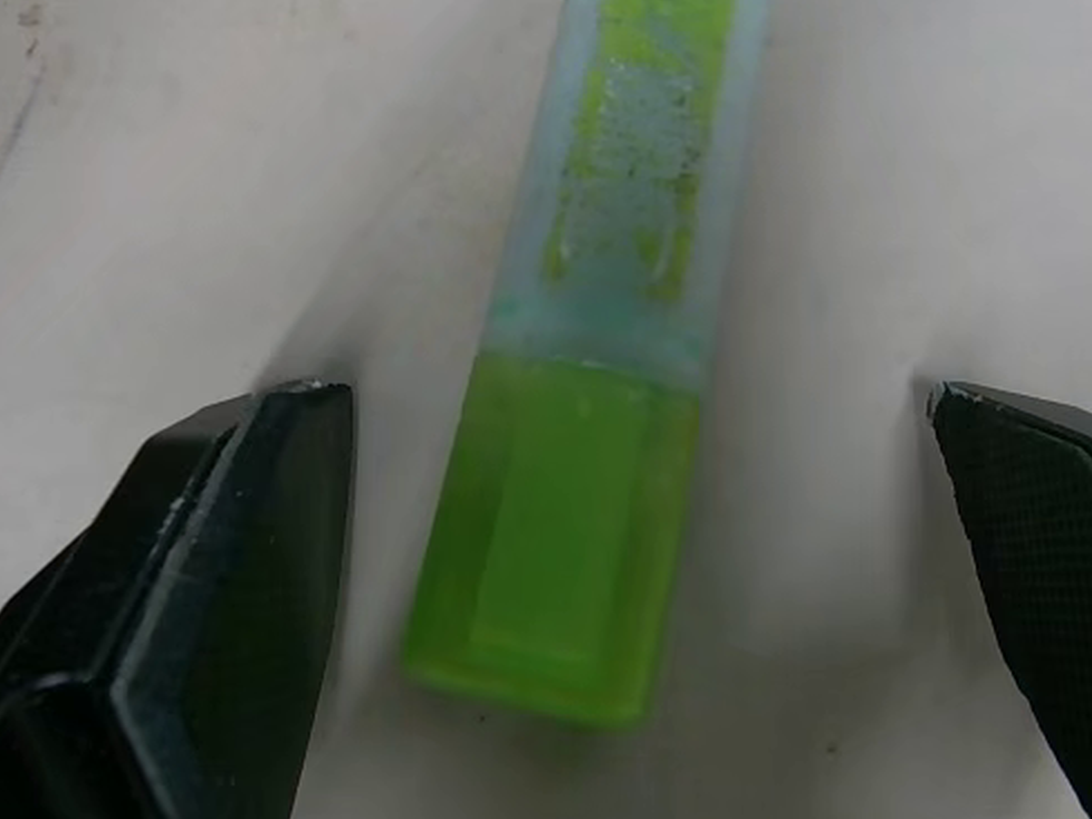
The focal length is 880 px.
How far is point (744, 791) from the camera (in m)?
0.08
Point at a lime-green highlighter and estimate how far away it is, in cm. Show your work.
Pixel: (612, 291)
Edge pixels: (508, 239), (721, 289)
Apparent size = √((721 − 508)² + (289 − 239)²) = 219 px
Actual size ≈ 2.4 cm
Distance from the camera = focal length × actual size ÷ apparent size = 880 × 2.4 ÷ 219 = 9.6 cm
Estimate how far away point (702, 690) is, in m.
0.09
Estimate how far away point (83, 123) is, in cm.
10.7
